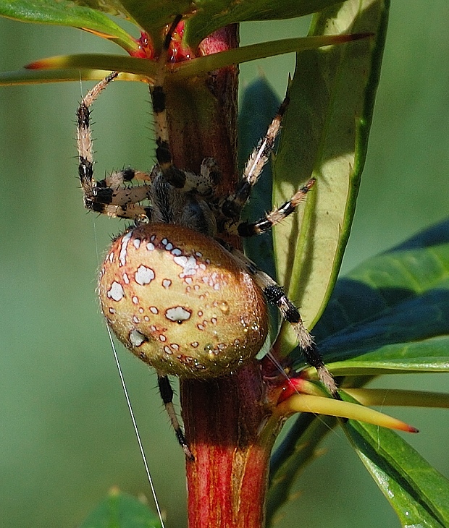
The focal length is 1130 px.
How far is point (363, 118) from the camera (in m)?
0.08
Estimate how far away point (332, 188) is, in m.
0.08
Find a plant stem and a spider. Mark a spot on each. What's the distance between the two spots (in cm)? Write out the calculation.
Plant stem: at (245, 390), depth ≈ 8.2 cm
Spider: at (185, 259), depth ≈ 8.9 cm
Offset across the image ≈ 1.1 cm
Depth offset = 8.9 - 8.2 = 0.7 cm
Total distance = √(offset across the image² + depth offset²) = √(1.1² + 0.7²) = 1.3 cm
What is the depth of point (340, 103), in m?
0.08
